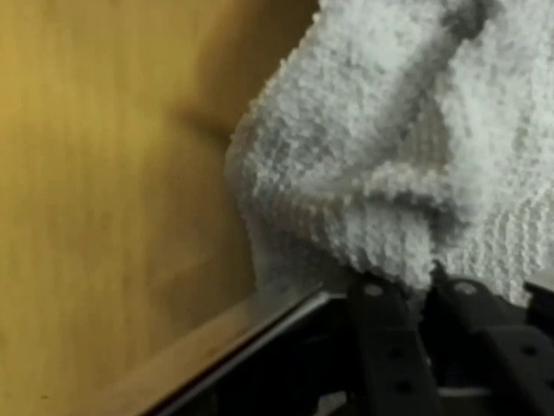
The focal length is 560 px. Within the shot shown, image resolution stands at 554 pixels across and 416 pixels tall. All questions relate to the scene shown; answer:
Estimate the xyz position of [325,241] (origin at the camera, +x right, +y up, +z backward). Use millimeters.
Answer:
(12, -8, -135)

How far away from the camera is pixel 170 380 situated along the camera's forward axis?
0.10 m

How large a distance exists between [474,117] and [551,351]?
0.06m

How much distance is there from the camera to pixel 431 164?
0.13m

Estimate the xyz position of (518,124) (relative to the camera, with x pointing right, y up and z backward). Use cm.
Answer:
(6.1, 2.1, -13.8)

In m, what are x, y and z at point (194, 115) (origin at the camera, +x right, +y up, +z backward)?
(-0.027, 0.031, -0.185)

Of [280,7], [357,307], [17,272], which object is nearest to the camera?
[357,307]

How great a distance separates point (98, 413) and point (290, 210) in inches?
2.68

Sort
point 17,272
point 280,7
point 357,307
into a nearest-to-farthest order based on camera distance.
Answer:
point 357,307 < point 280,7 < point 17,272

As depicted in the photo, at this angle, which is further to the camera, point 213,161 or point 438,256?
point 213,161

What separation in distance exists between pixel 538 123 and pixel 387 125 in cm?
3.9

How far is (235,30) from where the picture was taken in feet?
0.57

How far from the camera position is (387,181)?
0.13 meters

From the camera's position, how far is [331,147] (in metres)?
0.14

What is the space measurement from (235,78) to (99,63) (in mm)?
43

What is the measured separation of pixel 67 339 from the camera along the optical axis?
0.22m

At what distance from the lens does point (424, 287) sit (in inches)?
5.14

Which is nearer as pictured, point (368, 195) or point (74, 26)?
point (368, 195)

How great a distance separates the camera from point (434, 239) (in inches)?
5.31

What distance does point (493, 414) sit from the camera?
0.09 m

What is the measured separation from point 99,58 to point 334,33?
0.272ft

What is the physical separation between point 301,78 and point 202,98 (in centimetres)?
5.6

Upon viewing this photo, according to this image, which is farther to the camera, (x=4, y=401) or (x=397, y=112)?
(x=4, y=401)
